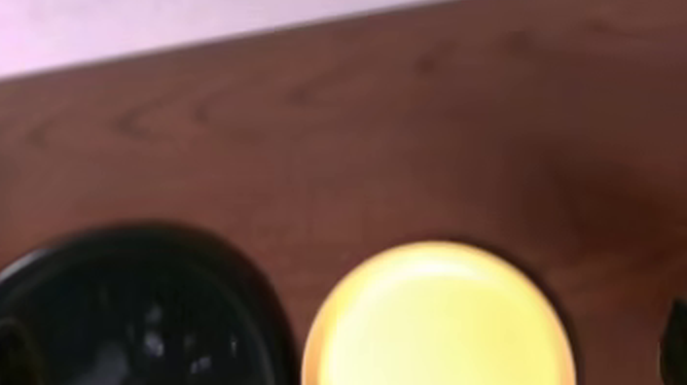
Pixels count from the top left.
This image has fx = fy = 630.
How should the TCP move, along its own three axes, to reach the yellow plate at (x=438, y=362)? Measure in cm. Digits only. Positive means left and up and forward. (-8, -27, 27)
